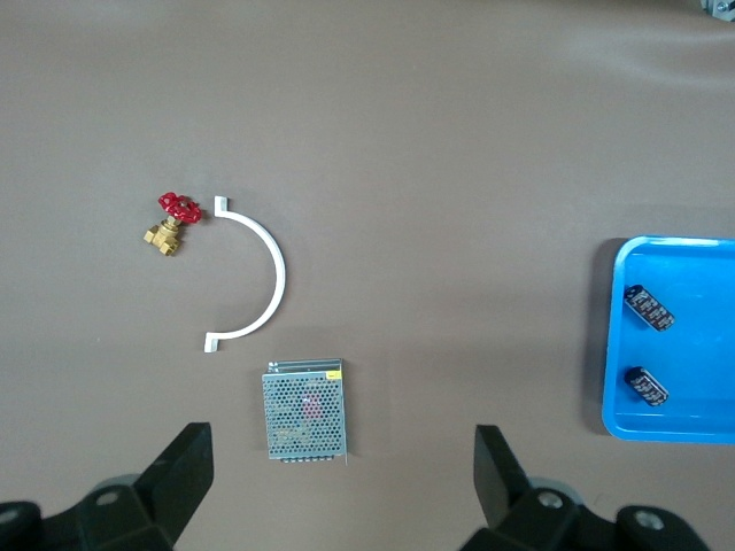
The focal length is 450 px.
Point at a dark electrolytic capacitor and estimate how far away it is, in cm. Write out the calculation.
Position in the image: (639, 299)
Edge pixels: (627, 288), (669, 328)
Size in pixels = sqrt((669 - 627)**2 + (328 - 288)**2) = 58 px
Actual size ~ 7.1 cm
Depth = focal length * actual size / size in pixels = 450 * 7.1 / 58 = 55.1 cm
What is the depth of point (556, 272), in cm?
58.5
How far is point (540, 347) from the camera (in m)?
0.591
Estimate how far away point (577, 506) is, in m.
0.103
